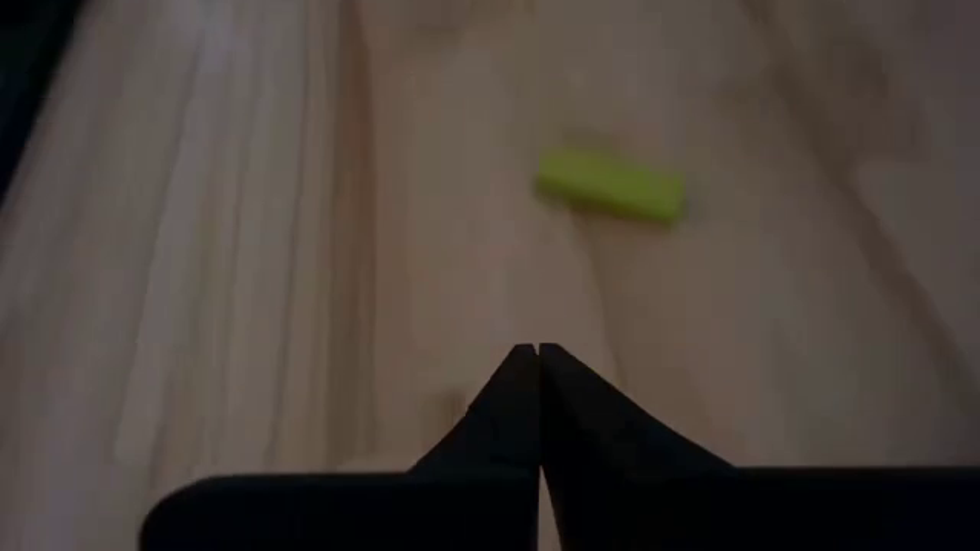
Measure longest side of the yellow-green block located at (601,181).
[A] 154 mm [B] 74 mm
B
